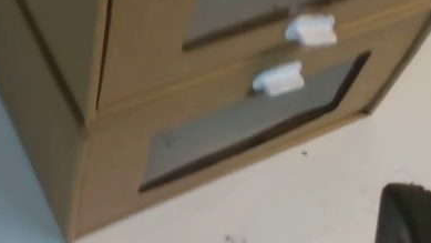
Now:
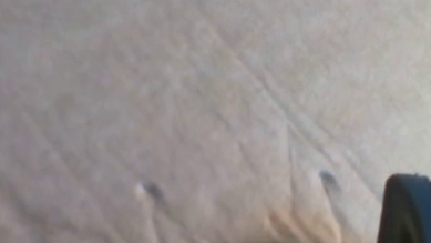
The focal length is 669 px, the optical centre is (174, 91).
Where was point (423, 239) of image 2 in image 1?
on the gripper
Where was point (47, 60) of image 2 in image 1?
out of view
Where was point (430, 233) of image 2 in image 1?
on the gripper
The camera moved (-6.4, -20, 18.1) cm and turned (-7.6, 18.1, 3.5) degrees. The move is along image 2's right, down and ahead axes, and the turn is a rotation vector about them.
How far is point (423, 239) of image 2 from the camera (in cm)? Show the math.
Match in image 1: it moves with the camera, so can't triangulate
Depth: about 9.3 cm
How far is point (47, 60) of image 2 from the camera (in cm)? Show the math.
Match in image 1: out of view, so can't triangulate
Depth: about 16.8 cm
